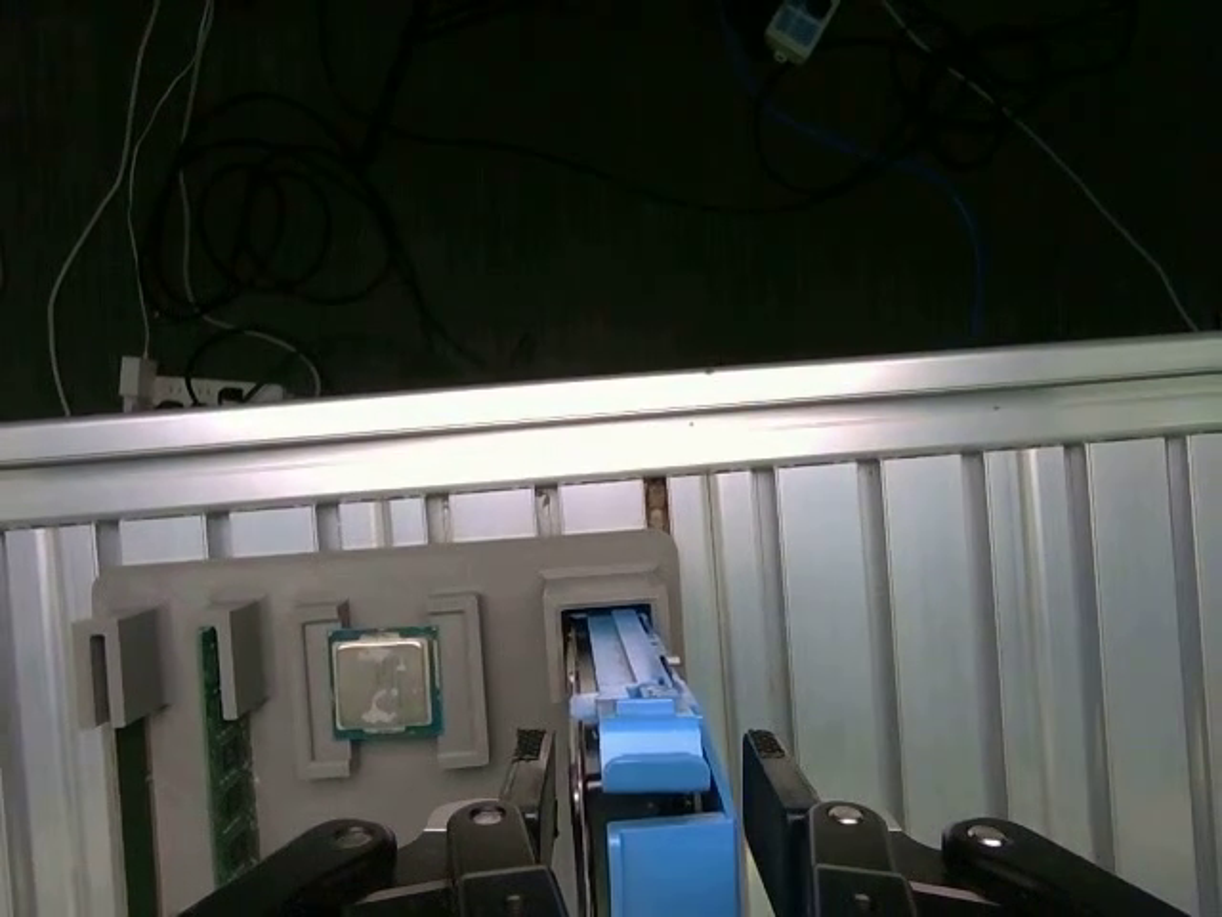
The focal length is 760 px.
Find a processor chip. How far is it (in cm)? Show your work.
Pixel: (384, 669)
Opposite edges: (382, 629), (387, 736)
Apparent size = √((387 - 382)² + (736 - 629)²) = 107 px
Real size ≈ 3.7 cm
Depth = focal length · real size / apparent size = 760 · 3.7 / 107 = 26.3 cm
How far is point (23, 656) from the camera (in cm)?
26.9
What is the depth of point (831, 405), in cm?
28.1
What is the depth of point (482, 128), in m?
1.104
